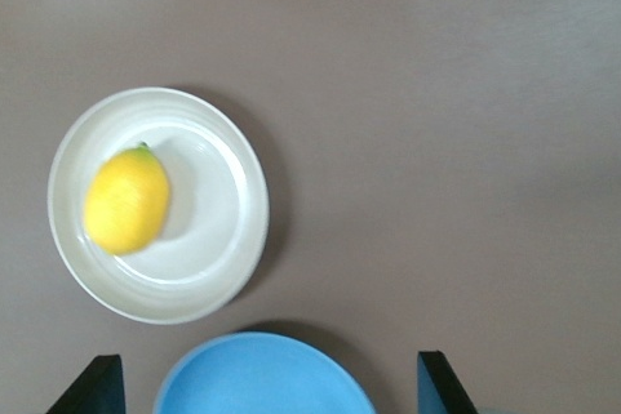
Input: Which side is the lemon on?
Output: left
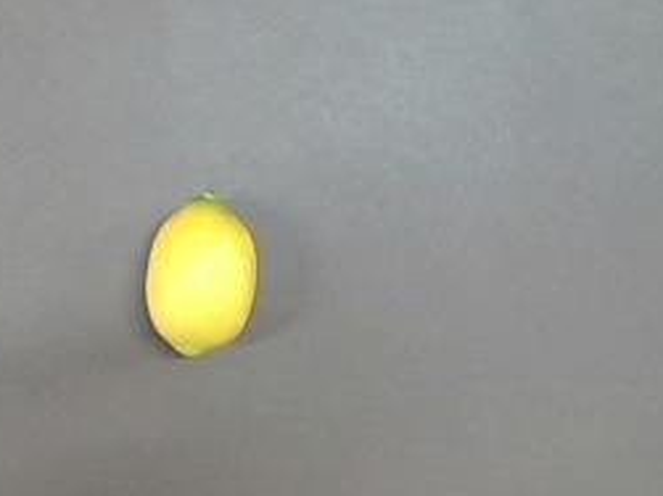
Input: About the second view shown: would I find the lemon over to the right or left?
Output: left
